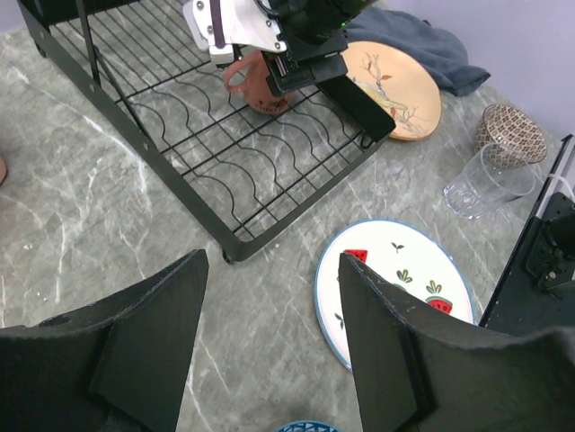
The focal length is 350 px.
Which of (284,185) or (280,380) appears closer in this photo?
(280,380)

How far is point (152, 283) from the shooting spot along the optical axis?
10.3 cm

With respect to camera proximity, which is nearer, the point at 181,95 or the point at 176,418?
the point at 176,418

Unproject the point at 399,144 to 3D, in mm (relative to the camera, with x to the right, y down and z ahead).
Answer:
(179, -116, 554)

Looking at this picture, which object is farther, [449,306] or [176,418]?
[449,306]

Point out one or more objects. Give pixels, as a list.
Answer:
- blue patterned small bowl [305, 427]

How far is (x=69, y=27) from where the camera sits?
48.3 centimetres

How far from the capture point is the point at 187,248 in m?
0.390

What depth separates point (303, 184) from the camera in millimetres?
470

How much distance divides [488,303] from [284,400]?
0.995 ft

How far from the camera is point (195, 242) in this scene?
396 mm

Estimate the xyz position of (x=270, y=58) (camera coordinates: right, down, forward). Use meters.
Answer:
(-0.014, -0.149, 0.327)

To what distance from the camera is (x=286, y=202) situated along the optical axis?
1.479 ft

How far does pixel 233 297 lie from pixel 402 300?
1.005 ft

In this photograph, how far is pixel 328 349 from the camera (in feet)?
1.251

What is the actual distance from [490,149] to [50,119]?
0.594 metres

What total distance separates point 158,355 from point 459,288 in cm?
43.4

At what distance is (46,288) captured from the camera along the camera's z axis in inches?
13.21
